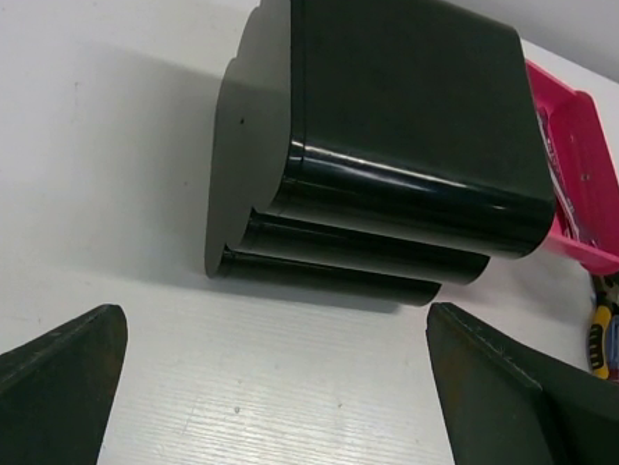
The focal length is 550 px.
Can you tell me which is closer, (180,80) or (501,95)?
(501,95)

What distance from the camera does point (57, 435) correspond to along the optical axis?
0.103 metres

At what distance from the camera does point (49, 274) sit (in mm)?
377

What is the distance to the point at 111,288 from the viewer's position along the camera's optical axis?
39.0cm

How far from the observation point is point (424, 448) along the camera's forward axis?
0.434 metres

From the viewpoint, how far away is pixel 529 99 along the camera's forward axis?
1.256ft

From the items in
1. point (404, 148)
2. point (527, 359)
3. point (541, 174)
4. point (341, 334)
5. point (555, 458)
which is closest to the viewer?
point (555, 458)

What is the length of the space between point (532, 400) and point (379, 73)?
27.5 cm

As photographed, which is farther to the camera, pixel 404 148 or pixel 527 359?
pixel 404 148

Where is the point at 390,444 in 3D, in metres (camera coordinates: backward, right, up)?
(-0.425, 0.064, -0.168)

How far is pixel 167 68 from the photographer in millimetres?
486

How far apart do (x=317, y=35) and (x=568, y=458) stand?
293 millimetres

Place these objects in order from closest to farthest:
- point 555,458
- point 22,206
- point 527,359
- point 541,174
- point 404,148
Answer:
point 555,458 < point 527,359 < point 404,148 < point 541,174 < point 22,206

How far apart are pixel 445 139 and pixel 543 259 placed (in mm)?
308

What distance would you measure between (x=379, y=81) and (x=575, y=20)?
618 mm

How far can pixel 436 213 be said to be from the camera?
31.8 centimetres

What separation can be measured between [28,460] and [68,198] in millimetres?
346

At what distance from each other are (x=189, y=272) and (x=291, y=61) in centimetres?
18.6

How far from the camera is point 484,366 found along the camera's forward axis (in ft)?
0.354

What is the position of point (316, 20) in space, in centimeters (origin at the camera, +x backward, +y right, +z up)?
(-33.2, 0.4, 12.8)

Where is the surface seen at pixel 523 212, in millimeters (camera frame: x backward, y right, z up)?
(-334, 130, 12)

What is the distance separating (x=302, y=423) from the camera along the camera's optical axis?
40.4 centimetres

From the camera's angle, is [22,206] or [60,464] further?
[22,206]
